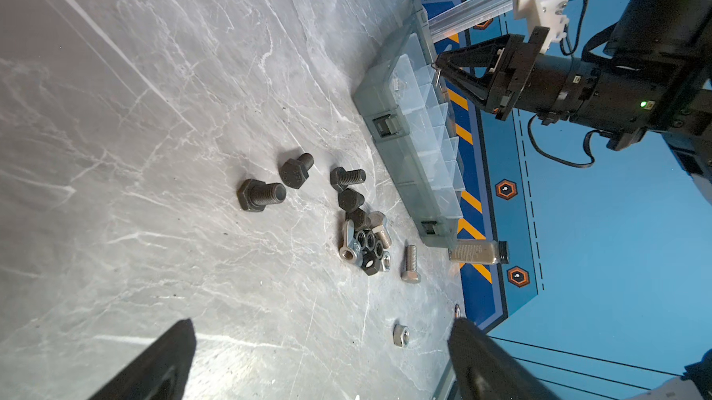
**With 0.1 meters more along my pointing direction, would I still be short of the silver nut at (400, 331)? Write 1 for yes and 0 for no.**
1

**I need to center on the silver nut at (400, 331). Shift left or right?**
Right

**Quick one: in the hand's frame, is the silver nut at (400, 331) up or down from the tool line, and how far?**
Down: 0.237 meters

